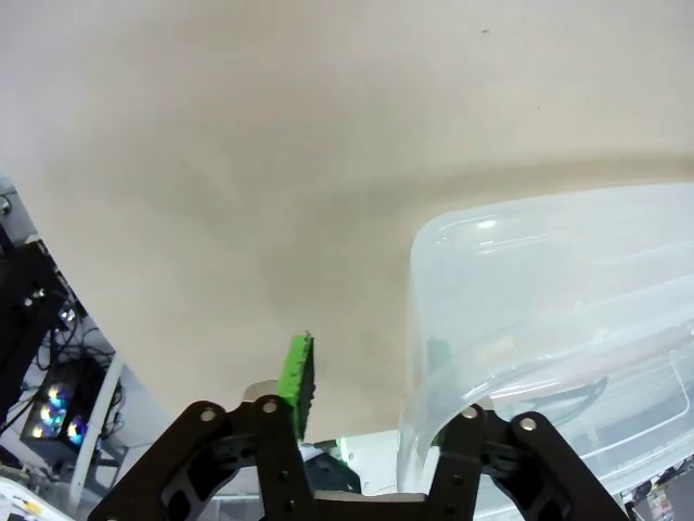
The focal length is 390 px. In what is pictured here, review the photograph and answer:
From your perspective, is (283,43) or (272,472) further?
(283,43)

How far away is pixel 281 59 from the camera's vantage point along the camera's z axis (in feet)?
0.434

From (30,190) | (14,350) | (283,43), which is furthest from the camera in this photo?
(14,350)

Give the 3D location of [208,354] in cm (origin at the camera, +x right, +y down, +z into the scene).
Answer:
(-8.5, 5.4, 22.7)

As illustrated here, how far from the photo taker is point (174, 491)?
7.8 cm

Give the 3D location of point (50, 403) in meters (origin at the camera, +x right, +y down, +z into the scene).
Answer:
(-1.415, 0.652, 1.414)

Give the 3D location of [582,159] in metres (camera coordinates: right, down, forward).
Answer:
(0.113, -0.052, 0.161)

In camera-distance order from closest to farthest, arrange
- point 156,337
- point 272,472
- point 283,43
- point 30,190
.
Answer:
point 272,472 < point 283,43 < point 30,190 < point 156,337

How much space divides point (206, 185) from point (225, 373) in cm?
13.1

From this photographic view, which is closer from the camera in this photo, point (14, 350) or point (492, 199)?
point (492, 199)

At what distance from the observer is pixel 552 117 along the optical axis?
5.87 inches

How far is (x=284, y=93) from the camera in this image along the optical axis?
14.1 cm

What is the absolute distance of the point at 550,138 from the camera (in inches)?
6.10

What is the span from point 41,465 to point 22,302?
1021 millimetres

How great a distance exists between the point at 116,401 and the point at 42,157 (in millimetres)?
1716

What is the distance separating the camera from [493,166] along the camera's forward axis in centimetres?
16.3

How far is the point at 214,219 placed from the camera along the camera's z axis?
0.173 m

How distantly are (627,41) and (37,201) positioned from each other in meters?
0.297

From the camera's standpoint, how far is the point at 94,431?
1.135 meters

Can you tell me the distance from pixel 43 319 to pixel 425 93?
4.501 feet

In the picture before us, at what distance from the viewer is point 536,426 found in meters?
0.097

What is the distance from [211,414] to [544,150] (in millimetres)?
169

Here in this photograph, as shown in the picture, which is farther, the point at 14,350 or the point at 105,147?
the point at 14,350
